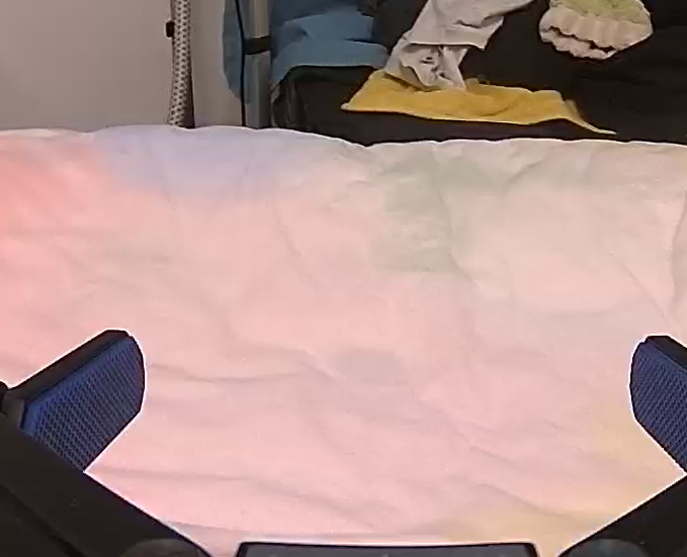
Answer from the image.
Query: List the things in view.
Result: There is a pastel fabric cover, a yellow cloth, a pale crumpled cloth, a pale green and cream fabric item, blue fabric, a metal pole, a patterned tube or cord, and the gripper's blue pads.
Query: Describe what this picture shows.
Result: A gripper with two blue textured pads is held over a wrinkled pastel cloth, with assorted fabrics on a dark surface behind it.
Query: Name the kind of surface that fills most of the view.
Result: A wrinkled, pastel-coloured fabric cover
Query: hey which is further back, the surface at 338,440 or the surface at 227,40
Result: the surface at 227,40
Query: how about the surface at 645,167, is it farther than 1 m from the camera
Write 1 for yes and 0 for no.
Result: 0
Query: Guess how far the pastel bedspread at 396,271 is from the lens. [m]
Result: approx. 0.424 m
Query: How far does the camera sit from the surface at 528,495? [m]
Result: approx. 0.297 m
